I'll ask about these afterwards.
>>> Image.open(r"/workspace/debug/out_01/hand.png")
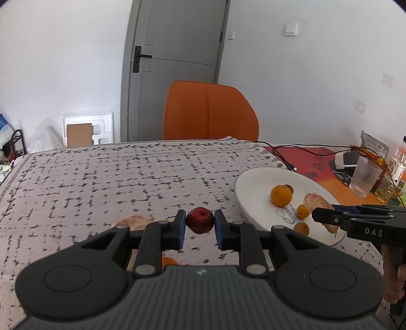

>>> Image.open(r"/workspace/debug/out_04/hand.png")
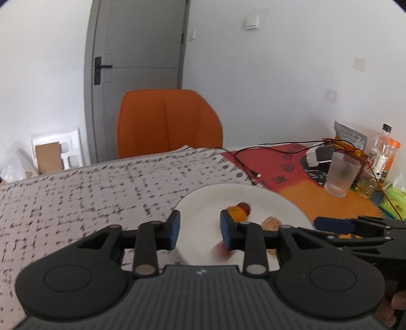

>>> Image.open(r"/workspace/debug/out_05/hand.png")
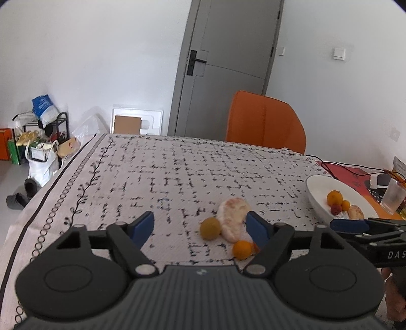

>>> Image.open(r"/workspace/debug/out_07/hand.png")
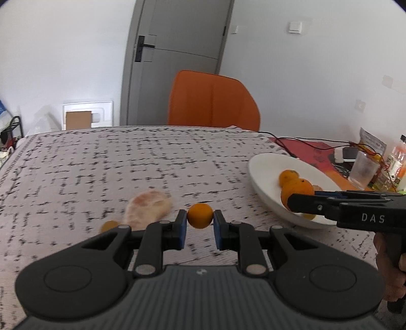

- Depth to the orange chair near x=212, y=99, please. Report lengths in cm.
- approx. 81.9 cm
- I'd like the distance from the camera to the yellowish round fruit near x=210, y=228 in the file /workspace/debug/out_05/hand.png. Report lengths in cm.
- approx. 22.2 cm
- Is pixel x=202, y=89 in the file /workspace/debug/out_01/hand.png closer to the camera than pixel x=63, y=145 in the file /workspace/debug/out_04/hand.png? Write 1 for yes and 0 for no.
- 1
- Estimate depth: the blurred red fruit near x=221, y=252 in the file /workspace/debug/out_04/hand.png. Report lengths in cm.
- approx. 23.6 cm
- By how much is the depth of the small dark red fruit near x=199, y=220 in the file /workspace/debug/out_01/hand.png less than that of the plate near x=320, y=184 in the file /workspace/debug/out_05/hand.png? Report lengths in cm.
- 23.1 cm
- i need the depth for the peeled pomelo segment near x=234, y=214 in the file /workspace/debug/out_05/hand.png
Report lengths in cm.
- approx. 25.8 cm
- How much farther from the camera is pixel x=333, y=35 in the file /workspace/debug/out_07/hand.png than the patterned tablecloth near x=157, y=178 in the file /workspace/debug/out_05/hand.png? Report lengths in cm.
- 30.0 cm
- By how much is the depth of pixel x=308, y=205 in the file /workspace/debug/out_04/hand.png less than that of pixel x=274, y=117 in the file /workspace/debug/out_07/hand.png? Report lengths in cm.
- 79.2 cm
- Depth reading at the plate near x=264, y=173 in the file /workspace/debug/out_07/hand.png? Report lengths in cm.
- approx. 33.4 cm
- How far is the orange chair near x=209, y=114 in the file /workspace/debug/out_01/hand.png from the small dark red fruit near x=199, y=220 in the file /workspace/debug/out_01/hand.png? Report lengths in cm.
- approx. 74.3 cm
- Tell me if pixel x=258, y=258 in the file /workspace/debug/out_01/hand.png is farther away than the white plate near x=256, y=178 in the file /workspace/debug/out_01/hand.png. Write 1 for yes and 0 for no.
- 0
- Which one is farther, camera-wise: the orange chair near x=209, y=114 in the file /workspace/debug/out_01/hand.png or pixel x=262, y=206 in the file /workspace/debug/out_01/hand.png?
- the orange chair near x=209, y=114 in the file /workspace/debug/out_01/hand.png
